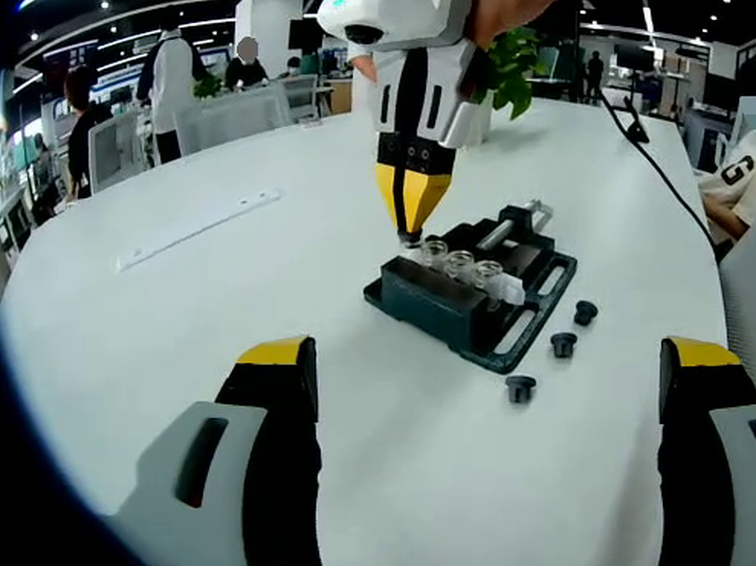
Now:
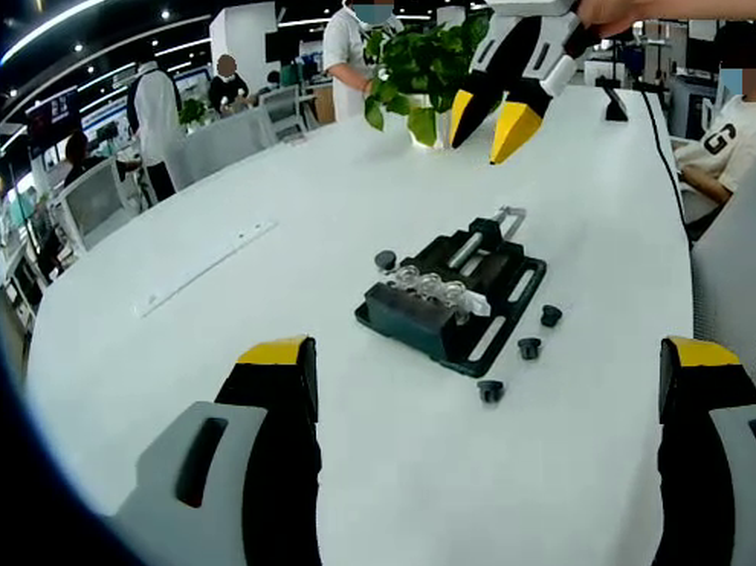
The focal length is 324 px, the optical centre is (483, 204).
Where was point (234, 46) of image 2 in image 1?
[258, 29]
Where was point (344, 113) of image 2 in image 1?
[362, 103]
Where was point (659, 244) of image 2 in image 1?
[687, 256]
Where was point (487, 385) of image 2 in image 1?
[518, 381]
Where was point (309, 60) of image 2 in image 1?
[329, 55]
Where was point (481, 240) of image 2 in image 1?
[511, 228]
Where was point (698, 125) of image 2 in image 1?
[711, 161]
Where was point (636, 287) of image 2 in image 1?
[668, 294]
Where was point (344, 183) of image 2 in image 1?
[359, 166]
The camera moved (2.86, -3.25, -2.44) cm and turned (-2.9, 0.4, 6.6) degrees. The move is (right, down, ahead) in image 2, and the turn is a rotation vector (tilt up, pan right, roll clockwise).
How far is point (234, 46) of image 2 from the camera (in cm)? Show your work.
Match in image 1: (258, 29)
Lens distortion: too large to triangulate
Depth ≈ 374.4 cm
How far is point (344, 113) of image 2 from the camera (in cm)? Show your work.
Match in image 1: (362, 103)
Lens distortion: too large to triangulate
Depth ≈ 144.1 cm
